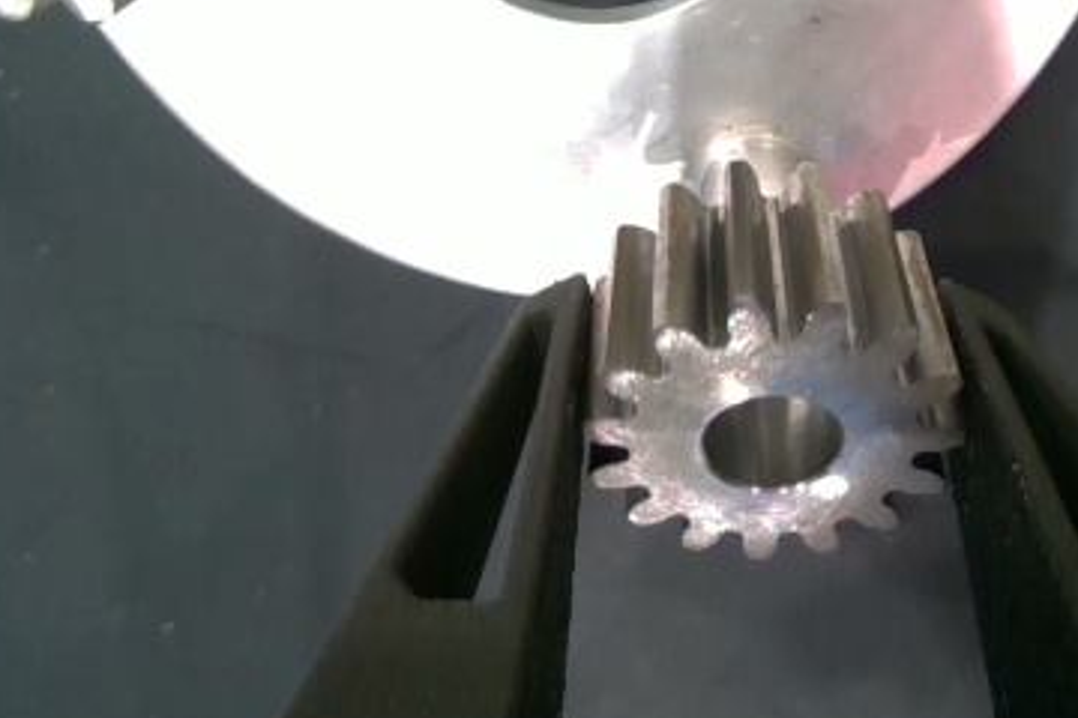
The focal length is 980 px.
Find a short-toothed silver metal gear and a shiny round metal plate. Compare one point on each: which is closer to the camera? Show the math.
Short-toothed silver metal gear: at (774, 360), depth ~ 10.1 cm
Shiny round metal plate: at (468, 118), depth ~ 13.5 cm
Compare the depths: 10.1 < 13.5
Answer: short-toothed silver metal gear
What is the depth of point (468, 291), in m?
0.16
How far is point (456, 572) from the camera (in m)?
0.09
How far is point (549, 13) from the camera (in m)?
0.13
